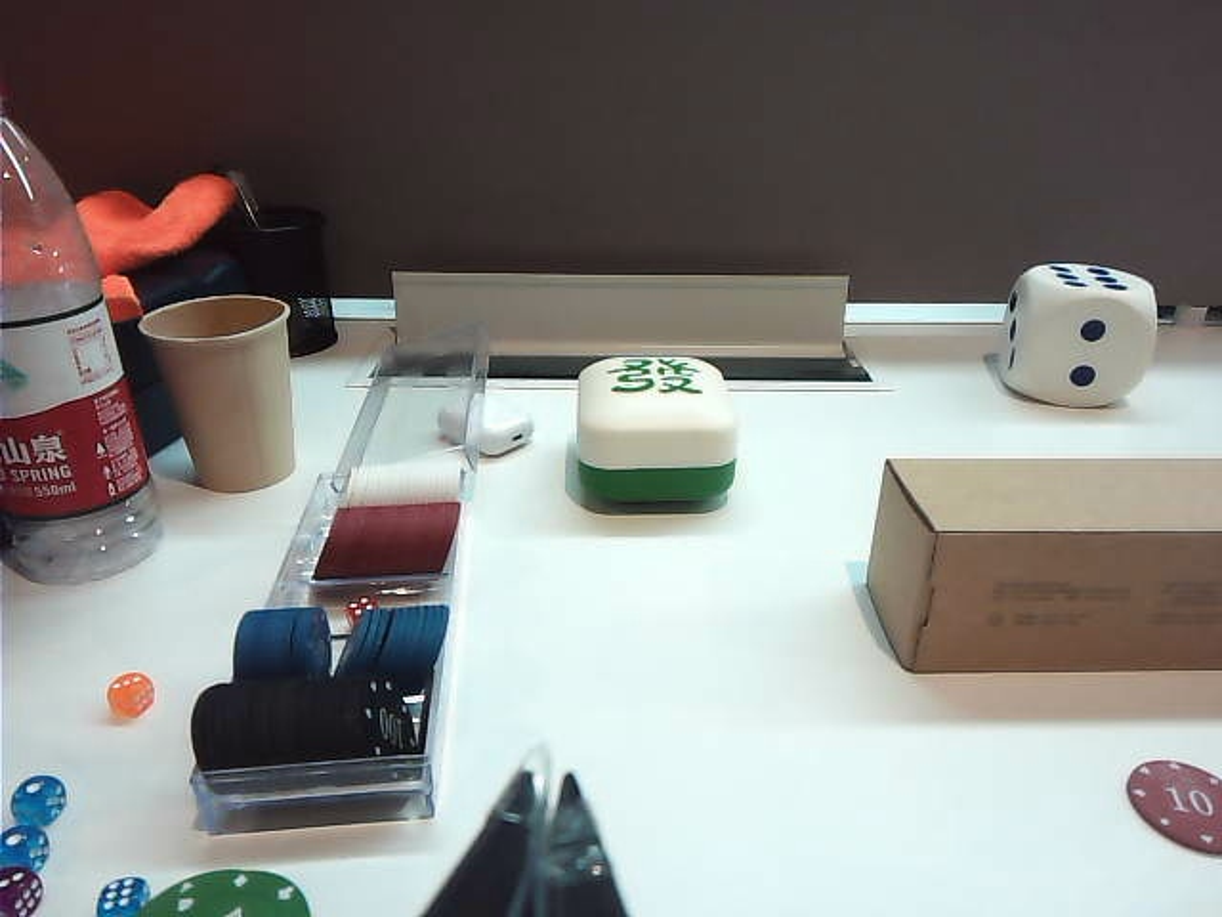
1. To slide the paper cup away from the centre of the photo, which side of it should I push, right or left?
Right.
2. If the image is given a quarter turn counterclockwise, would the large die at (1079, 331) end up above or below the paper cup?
Above.
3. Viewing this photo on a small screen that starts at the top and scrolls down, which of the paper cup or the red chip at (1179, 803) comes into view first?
The paper cup.
